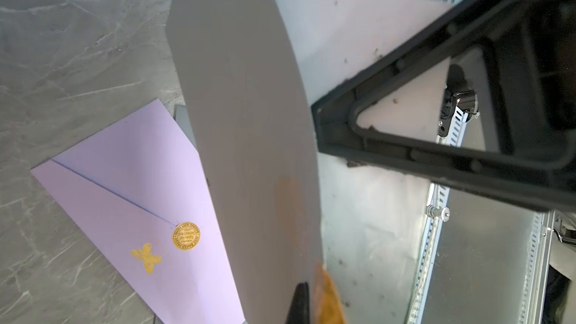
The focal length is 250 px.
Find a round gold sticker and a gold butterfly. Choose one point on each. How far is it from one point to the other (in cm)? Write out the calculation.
Round gold sticker: pixel (185, 236), depth ≈ 24.6 cm
Gold butterfly: pixel (142, 253), depth ≈ 23.1 cm
Gap in the image plane ≈ 3.3 cm
Depth gap = 24.6 - 23.1 = 1.5 cm
Distance = √(gap in the image plane² + depth gap²) = √(3.3² + 1.5²) = 3.6 cm
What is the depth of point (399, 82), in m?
0.08
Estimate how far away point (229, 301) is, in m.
0.27
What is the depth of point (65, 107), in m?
0.21
